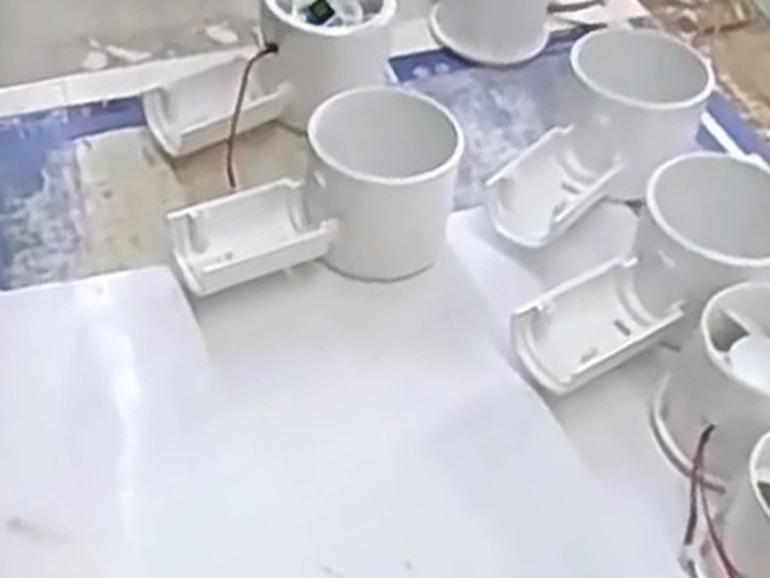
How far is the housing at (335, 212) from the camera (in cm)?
47.0
